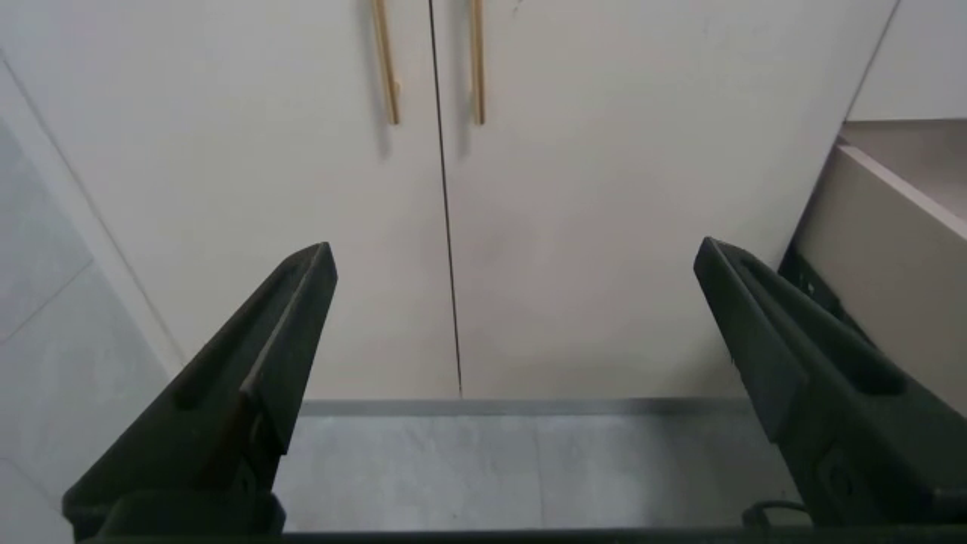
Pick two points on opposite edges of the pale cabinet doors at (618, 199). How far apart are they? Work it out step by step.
Physical size ≈ 39.4 cm
Edges: (451, 199), (807, 199)
Apparent size = 807 − 451 = 356 px
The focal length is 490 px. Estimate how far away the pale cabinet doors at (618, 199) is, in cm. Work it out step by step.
Distance = focal length × physical size / apparent size = 490 × 39.4 / 356 = 54.2 cm
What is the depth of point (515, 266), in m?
0.594
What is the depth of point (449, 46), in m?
0.431
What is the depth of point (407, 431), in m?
0.847
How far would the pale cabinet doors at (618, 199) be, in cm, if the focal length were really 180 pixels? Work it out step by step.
Distance = focal length × physical size / apparent size = 180 × 39.4 / 356 = 19.9 cm
